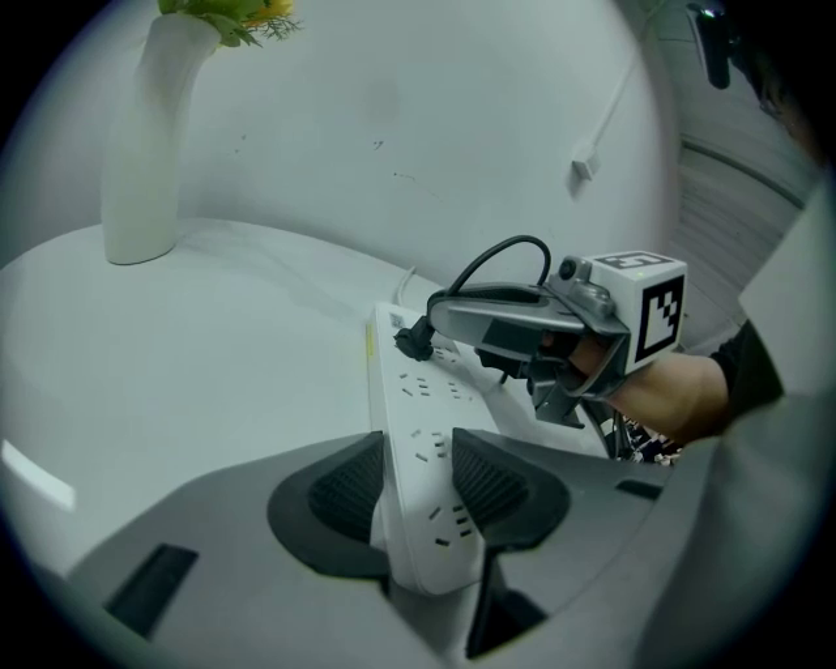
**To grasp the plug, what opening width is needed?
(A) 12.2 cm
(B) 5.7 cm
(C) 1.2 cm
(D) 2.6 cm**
(D)

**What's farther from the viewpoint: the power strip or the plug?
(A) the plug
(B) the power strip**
(A)

